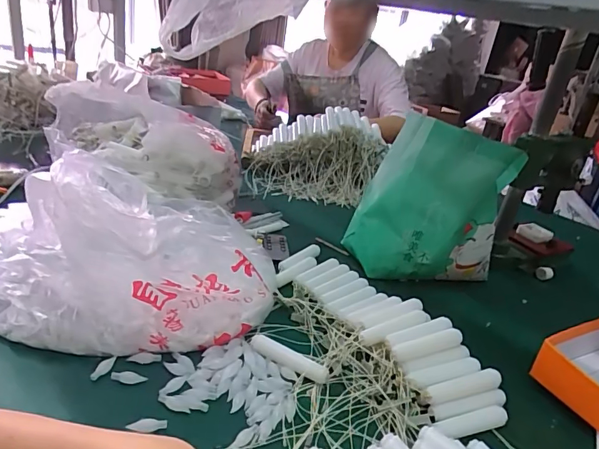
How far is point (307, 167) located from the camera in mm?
1064

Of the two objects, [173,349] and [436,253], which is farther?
[436,253]

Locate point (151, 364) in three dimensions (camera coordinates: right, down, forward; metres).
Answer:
(-0.153, 0.145, 0.455)

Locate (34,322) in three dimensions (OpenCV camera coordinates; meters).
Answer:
(-0.271, 0.100, 0.450)

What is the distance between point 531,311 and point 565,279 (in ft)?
0.518

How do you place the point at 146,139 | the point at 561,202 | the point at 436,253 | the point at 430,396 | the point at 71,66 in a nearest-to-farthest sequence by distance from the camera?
the point at 430,396 < the point at 436,253 < the point at 146,139 < the point at 71,66 < the point at 561,202

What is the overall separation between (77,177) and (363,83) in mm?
1283

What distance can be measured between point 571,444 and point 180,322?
16.30 inches

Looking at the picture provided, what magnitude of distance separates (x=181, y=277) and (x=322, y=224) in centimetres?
40.8

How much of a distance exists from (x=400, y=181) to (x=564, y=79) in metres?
0.273

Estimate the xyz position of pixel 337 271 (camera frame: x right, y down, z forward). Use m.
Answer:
(0.057, 0.070, 0.660)

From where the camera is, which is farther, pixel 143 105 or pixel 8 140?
pixel 8 140

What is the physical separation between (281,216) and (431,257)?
1.007 ft

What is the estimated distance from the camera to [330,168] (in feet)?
3.407

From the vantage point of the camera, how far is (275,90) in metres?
1.736

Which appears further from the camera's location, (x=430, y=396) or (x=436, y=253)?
(x=436, y=253)

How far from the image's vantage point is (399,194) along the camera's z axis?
2.128 feet

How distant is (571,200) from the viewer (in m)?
1.944

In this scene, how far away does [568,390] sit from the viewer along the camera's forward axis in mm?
451

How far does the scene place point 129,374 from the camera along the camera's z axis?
1.411 feet

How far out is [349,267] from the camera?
0.673 metres

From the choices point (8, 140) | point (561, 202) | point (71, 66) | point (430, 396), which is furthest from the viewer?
point (561, 202)

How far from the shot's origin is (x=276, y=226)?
80.7 centimetres
